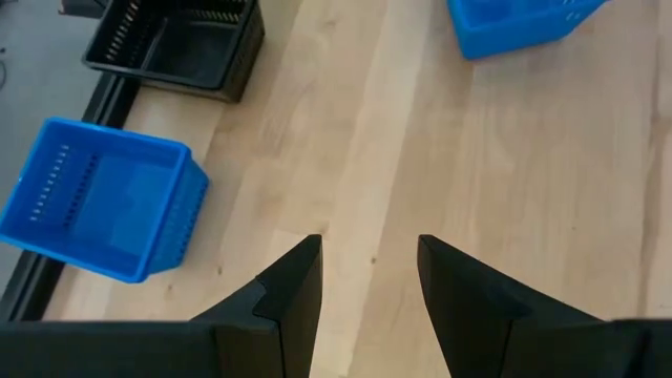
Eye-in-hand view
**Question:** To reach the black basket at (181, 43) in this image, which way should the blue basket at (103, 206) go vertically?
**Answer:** up

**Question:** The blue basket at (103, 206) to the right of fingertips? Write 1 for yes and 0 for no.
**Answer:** 0

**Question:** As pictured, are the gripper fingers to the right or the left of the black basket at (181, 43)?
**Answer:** right

